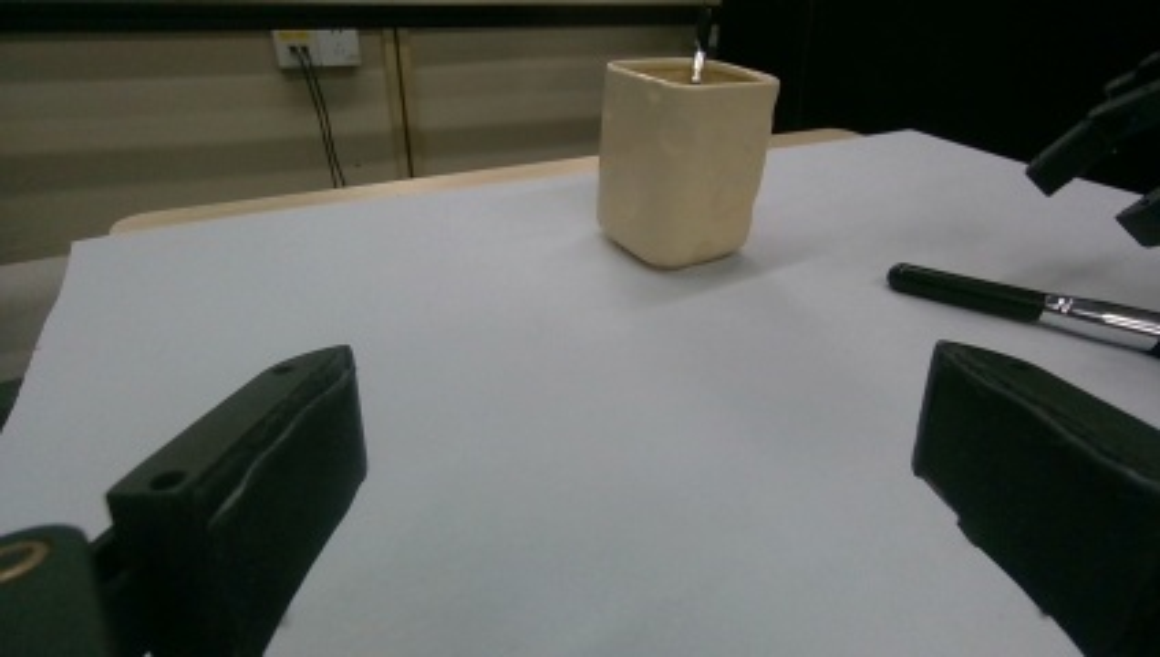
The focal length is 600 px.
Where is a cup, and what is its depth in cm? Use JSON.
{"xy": [685, 157], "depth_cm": 31.9}
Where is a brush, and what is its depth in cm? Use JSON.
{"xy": [1021, 299], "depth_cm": 32.6}
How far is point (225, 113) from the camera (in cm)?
124.2
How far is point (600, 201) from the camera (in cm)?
38.1
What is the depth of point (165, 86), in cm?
117.1
